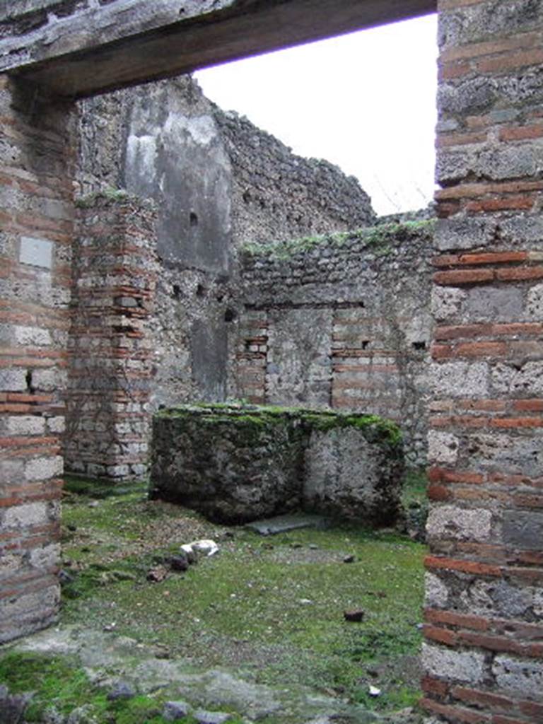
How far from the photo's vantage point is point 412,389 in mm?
10477

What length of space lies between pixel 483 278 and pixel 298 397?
8816mm

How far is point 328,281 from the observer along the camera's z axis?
11.4 meters

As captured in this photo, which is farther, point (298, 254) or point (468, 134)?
point (298, 254)

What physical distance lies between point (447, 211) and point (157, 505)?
486cm

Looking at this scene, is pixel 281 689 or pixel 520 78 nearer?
pixel 520 78

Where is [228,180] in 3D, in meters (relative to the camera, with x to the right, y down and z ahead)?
(-0.74, -3.07, 12.29)

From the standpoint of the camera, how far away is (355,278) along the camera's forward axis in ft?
36.4

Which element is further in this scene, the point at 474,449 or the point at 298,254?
the point at 298,254

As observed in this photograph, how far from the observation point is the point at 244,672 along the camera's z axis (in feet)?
11.6

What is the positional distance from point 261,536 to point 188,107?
24.3ft

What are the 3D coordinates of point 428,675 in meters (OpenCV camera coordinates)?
(0.60, 1.20, 2.77)

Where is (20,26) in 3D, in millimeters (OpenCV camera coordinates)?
(-1366, -1828, 3951)

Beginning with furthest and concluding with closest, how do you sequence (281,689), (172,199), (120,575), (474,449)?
(172,199) > (120,575) > (281,689) > (474,449)

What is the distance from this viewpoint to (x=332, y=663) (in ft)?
12.2

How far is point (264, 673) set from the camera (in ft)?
11.6

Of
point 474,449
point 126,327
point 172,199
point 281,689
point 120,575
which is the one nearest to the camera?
point 474,449

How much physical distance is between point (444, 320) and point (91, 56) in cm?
237

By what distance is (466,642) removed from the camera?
272 cm

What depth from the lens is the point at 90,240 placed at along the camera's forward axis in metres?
8.66

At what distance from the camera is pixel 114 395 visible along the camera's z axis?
27.5ft

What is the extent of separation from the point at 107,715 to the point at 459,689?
4.86 ft

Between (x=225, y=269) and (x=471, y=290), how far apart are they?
370 inches
